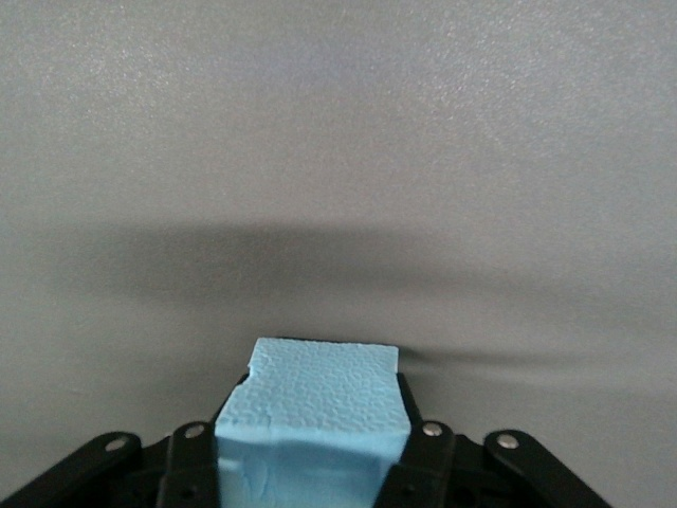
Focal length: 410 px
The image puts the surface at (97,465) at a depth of 0.10 m.
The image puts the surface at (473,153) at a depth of 0.15 m.
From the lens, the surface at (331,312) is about 0.16 m away.
